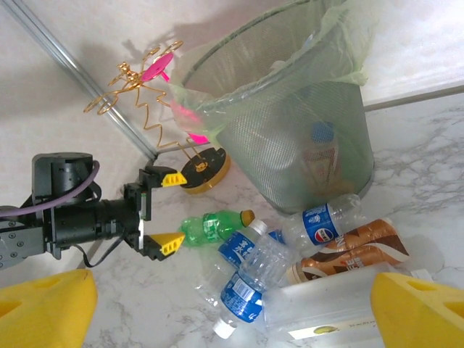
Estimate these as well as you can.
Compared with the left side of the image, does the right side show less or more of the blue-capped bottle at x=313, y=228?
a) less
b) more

b) more

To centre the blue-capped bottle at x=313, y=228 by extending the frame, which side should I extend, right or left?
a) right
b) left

a) right

